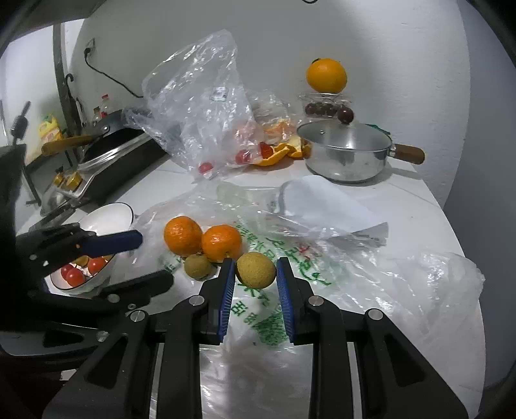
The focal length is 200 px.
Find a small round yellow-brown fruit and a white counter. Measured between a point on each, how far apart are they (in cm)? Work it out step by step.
Small round yellow-brown fruit: at (256, 270), depth: about 11.2 cm
White counter: at (416, 206), depth: about 22.2 cm
Gap across the image: about 24.1 cm
Depth gap = 22.2 - 11.2 = 11.0 cm
Straight-line distance = sqrt(gap across the image^2 + depth gap^2) = sqrt(24.1^2 + 11.0^2) = 26.5 cm
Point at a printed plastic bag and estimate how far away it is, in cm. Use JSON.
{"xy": [322, 258], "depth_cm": 17.0}
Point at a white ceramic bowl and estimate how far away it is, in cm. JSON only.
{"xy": [110, 216], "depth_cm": 27.1}
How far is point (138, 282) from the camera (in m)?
0.10
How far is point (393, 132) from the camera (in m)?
0.46
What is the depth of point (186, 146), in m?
0.34
